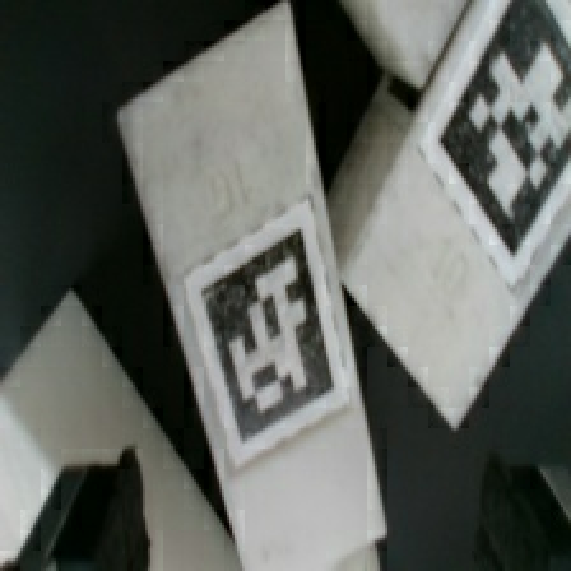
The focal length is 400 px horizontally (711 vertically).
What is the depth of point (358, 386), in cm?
7.9
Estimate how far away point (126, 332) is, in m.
0.106
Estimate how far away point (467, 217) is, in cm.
7.2
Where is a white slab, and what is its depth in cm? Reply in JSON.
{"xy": [220, 154], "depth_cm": 6.9}
